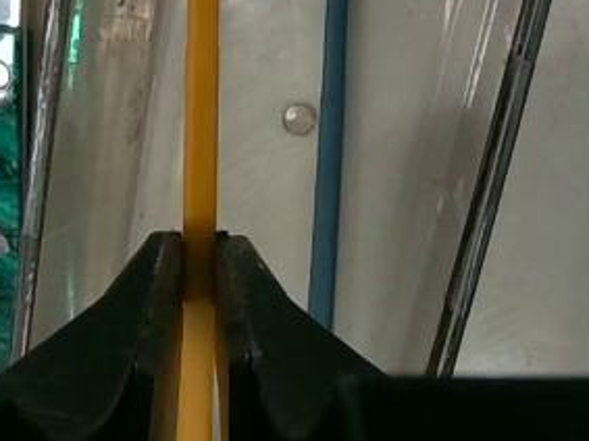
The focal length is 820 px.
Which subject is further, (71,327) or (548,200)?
(548,200)

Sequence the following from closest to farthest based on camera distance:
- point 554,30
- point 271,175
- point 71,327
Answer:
point 71,327, point 554,30, point 271,175

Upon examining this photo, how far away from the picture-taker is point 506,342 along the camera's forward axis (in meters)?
0.208

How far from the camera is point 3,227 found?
8.22 inches

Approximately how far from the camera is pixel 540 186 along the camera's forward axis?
19.5 cm

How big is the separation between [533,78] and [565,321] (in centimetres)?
5.8

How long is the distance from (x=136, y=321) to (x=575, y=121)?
0.126 m

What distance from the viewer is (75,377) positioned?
0.270 feet

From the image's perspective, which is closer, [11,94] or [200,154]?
[200,154]

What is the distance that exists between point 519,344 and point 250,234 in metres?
0.070

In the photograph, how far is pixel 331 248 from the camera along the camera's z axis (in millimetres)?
206

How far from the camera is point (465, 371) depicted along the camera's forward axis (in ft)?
0.696

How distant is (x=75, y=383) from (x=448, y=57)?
0.134 metres

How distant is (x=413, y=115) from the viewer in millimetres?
195

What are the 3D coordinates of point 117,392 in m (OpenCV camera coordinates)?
(-0.017, 0.016, 0.079)

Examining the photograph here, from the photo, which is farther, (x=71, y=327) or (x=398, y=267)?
(x=398, y=267)

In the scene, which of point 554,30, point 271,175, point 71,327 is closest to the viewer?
point 71,327

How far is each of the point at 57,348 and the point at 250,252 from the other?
0.047 metres

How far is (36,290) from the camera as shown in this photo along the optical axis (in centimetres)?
21.7

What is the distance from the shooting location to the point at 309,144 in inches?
7.90

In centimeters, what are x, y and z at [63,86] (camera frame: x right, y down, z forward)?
(-5.9, -3.4, 20.2)

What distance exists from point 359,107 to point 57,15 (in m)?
0.077

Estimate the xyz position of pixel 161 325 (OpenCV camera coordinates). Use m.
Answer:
(-0.019, 0.014, 0.114)
